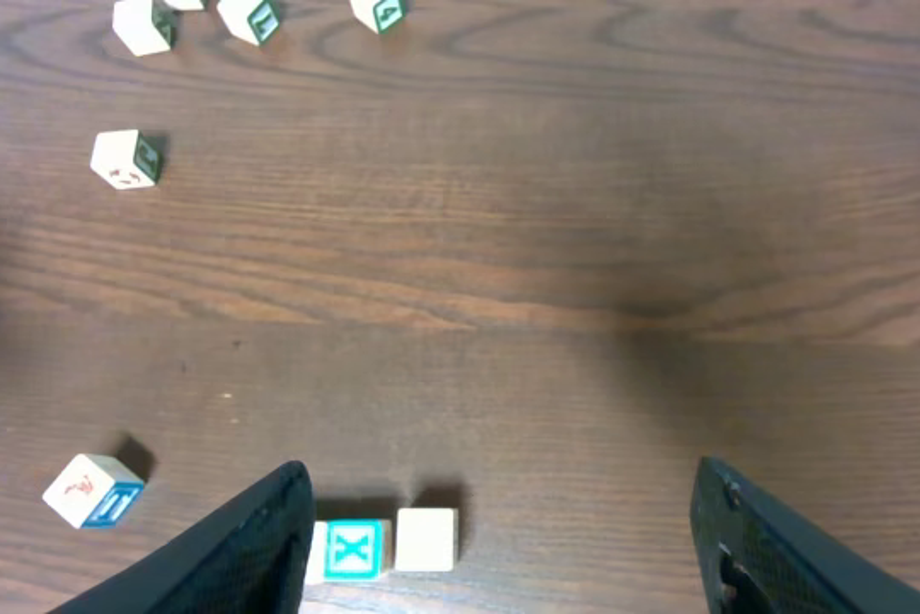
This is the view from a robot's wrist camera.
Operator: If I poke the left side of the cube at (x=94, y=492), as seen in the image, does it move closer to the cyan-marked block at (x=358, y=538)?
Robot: Yes
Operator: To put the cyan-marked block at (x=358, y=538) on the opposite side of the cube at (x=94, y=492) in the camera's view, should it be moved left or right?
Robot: Left
